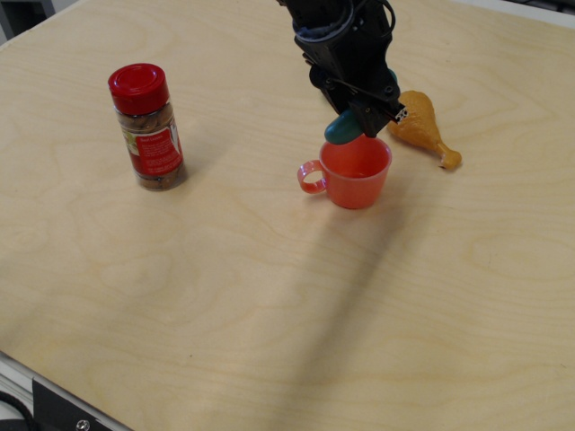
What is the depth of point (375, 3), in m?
0.340
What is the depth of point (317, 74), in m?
0.400
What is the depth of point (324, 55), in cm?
35.7
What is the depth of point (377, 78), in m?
0.360
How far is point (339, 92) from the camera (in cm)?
42.0
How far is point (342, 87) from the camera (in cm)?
41.8
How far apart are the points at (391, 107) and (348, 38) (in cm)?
5.4
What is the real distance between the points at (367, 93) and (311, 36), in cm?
5.5
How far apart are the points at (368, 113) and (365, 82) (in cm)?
2.5
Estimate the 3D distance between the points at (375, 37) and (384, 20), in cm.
1.2
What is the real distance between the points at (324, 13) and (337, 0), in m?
0.010
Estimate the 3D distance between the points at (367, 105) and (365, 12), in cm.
6.2
